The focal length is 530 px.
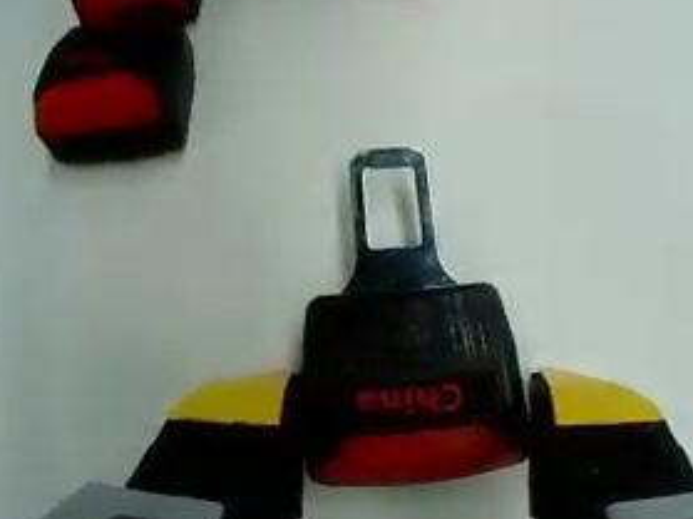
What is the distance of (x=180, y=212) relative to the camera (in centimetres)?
15.9

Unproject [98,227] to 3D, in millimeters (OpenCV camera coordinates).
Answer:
(-81, -8, 159)

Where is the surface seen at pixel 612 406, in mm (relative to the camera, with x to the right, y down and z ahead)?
(50, 30, 90)

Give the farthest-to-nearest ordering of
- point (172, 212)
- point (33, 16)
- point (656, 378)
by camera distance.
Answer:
point (33, 16) → point (172, 212) → point (656, 378)

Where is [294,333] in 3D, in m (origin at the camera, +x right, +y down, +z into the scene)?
(-0.014, 0.021, 0.145)

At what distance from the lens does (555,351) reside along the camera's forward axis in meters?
0.140

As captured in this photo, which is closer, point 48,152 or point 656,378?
point 656,378

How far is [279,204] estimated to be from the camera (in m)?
0.158

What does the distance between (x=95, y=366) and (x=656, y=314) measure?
0.551 feet

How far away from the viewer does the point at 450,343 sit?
0.409 ft

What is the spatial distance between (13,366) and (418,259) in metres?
0.132

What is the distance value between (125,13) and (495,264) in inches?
6.02

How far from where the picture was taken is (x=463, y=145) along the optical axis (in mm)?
162

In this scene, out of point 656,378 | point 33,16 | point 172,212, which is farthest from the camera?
point 33,16

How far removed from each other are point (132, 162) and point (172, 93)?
3.2 centimetres

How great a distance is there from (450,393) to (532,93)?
109 mm

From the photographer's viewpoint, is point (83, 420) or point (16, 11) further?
point (16, 11)

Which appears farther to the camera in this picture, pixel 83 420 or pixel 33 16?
pixel 33 16

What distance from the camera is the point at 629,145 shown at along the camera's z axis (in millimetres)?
160

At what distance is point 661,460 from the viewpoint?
7.2 centimetres

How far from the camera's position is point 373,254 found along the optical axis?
0.145 metres

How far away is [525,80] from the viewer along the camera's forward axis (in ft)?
0.558

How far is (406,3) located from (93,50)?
0.387ft
